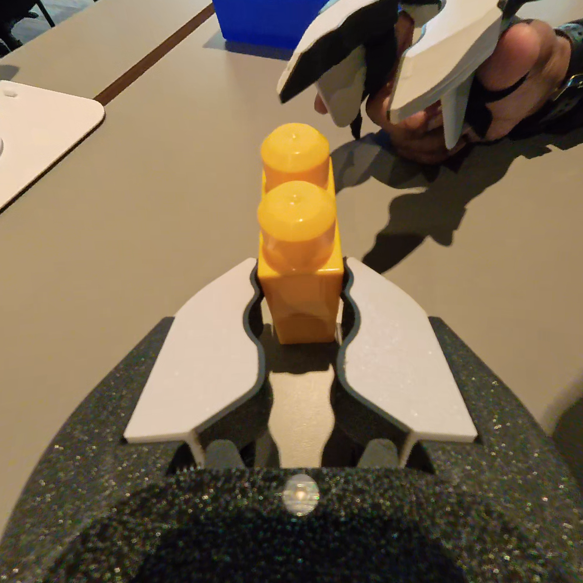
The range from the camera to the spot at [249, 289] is 4.2 in.
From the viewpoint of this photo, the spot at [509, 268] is 7.4 in away.
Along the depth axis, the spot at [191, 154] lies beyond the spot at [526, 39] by 4.4 in.
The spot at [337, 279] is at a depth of 4.4 in.
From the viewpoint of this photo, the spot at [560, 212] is 8.2 in away.
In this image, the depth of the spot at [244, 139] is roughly 10.5 in.
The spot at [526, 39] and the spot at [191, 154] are 9.2 in apart.
